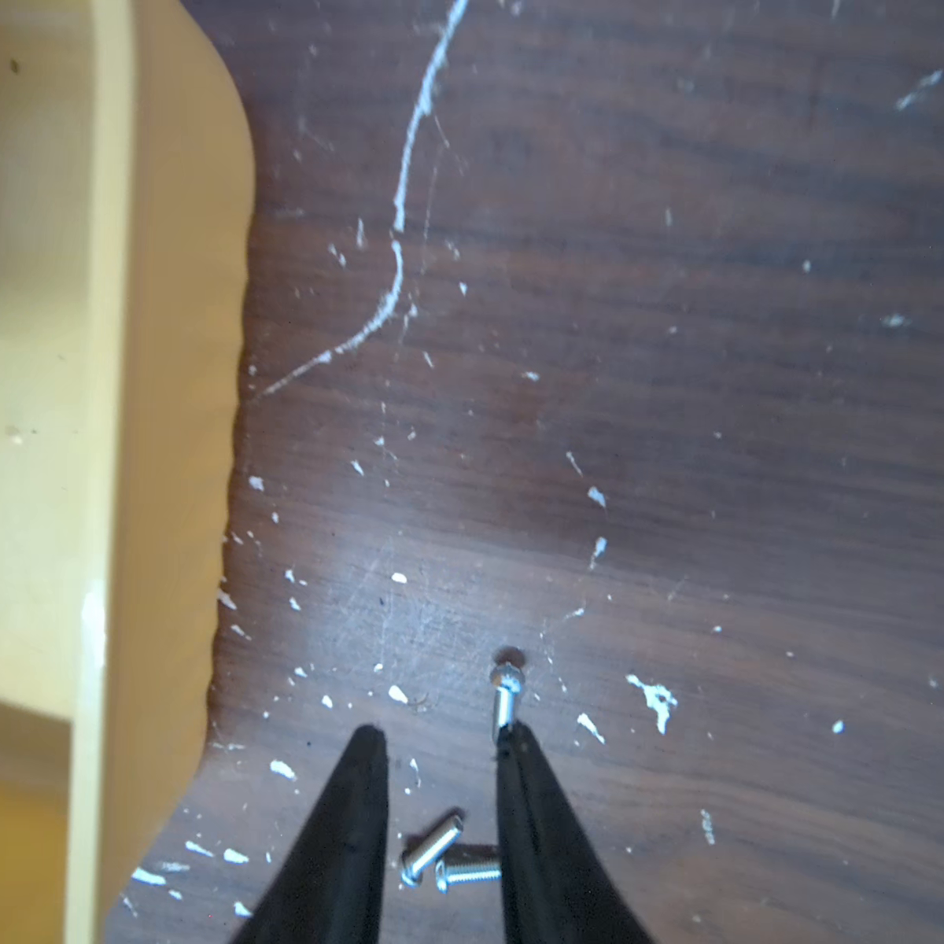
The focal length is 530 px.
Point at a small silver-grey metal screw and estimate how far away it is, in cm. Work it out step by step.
Pixel: (425, 853)
Edge pixels: (401, 880), (458, 813)
Apparent span = sqrt((458 - 401)^2 + (880 - 813)^2) = 88 px
True span ≈ 2.9 cm
Depth = focal length * true span / apparent span = 530 * 2.9 / 88 = 17.5 cm
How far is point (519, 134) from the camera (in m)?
0.13
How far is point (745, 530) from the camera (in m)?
0.14
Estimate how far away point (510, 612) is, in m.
0.15
